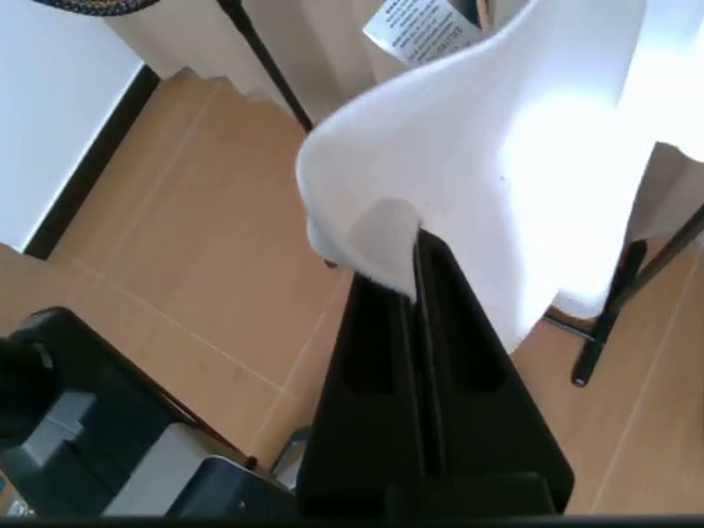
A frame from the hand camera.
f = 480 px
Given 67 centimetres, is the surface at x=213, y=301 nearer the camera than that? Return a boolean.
False

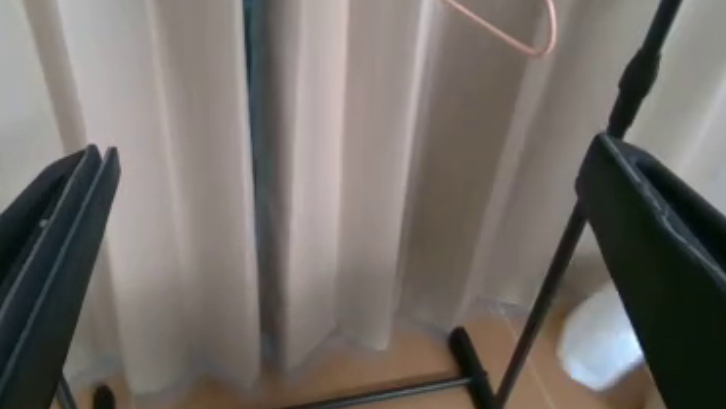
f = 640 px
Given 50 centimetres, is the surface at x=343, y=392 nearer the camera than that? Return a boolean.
False

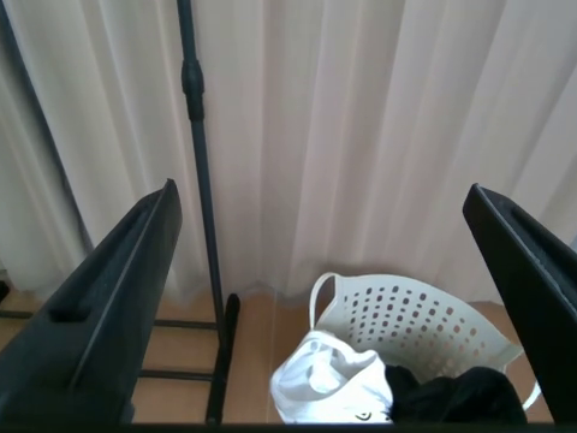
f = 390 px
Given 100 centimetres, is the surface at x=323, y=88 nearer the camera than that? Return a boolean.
True

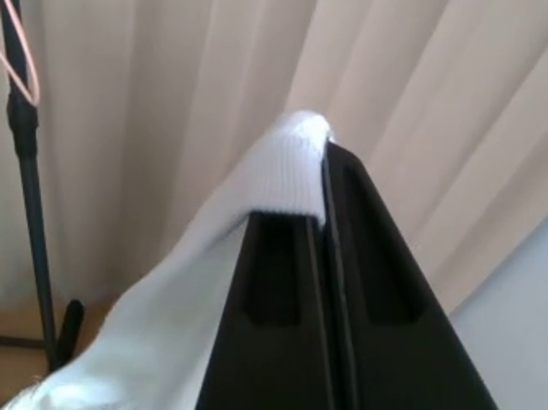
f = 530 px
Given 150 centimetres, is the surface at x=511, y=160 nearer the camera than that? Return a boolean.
True

